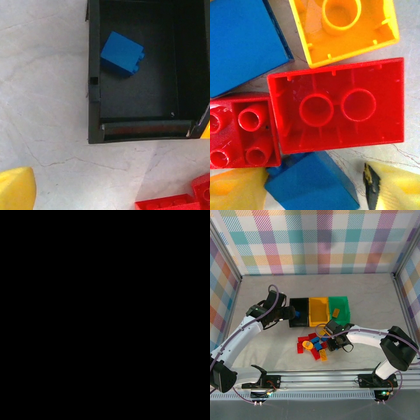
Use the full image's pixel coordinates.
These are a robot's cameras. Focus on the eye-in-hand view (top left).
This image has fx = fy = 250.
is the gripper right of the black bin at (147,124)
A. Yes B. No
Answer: B
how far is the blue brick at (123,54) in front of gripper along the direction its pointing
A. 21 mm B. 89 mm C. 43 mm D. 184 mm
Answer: D
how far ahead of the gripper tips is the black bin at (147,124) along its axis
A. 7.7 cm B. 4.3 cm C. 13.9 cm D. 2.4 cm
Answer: C
